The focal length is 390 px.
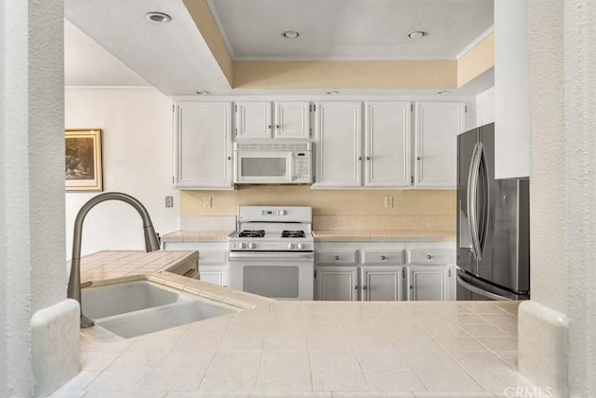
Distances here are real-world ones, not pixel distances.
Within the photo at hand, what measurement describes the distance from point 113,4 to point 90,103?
8.15ft

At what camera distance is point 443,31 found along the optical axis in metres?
2.82

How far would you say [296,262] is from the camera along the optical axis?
3203mm

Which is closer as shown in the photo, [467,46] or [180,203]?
[467,46]

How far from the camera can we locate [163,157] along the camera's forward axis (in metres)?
4.03

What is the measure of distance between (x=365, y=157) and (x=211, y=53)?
5.45 feet

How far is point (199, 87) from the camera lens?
325cm

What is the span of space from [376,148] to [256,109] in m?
1.15

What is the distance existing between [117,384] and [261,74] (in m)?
3.10

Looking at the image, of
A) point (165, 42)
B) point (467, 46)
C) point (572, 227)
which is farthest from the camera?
point (467, 46)

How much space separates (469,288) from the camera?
2.58 metres

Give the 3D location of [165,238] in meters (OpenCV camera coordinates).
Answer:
(-1.14, 0.34, 3.32)

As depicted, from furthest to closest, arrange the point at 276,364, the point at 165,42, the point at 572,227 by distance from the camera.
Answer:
the point at 165,42
the point at 276,364
the point at 572,227

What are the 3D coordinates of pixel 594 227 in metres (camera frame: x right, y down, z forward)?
(0.41, 0.04, 0.54)

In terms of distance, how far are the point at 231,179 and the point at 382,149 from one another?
1396 millimetres

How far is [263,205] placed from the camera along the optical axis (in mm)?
3866

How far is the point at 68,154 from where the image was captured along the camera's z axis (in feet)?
12.9

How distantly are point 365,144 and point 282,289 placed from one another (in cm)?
149

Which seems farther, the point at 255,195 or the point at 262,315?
the point at 255,195

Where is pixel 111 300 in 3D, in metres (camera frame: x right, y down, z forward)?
(-0.73, 0.40, 1.53)

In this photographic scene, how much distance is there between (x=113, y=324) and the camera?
1.28 metres

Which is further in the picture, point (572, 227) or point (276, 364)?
point (276, 364)

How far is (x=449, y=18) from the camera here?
2597mm
